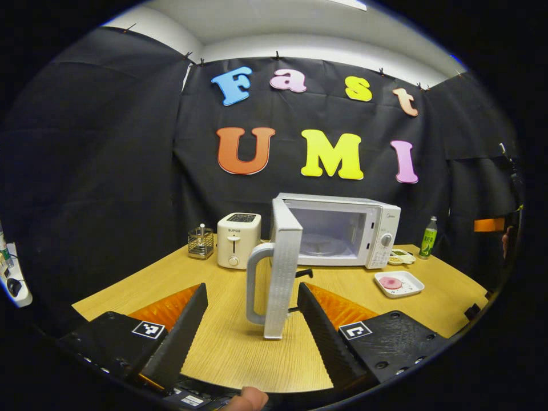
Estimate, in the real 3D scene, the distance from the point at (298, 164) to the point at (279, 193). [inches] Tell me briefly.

Just about 7.5 in.

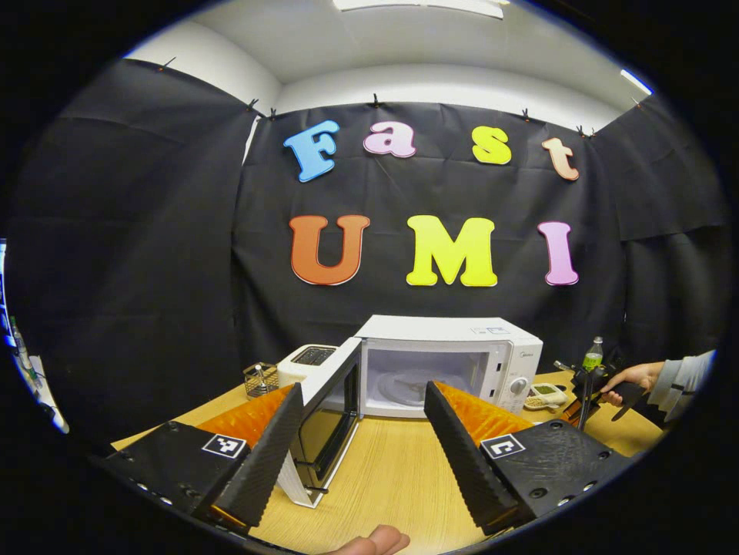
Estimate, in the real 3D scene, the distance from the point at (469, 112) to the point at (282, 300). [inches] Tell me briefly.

Just about 47.7 in.

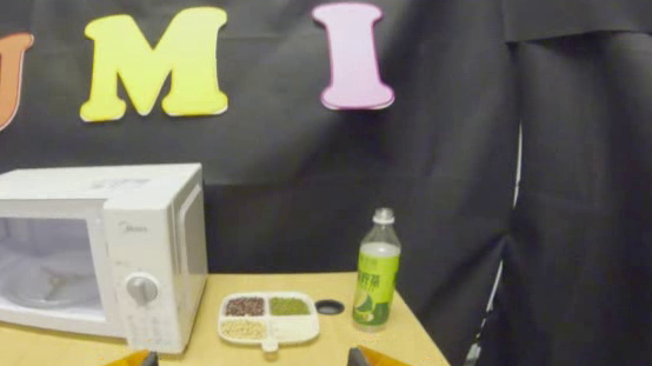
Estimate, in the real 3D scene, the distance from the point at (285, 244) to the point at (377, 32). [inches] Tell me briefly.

Just about 23.2 in.

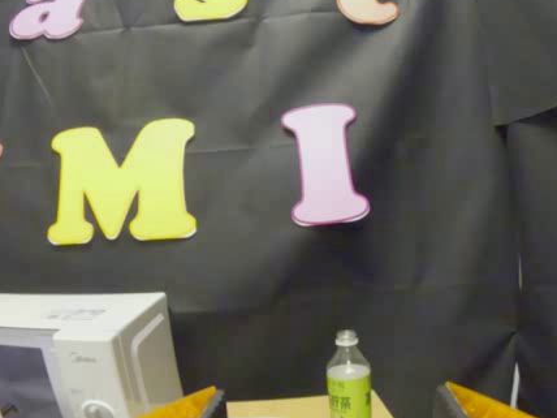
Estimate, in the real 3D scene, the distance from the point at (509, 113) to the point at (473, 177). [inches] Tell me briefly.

Just about 7.4 in.

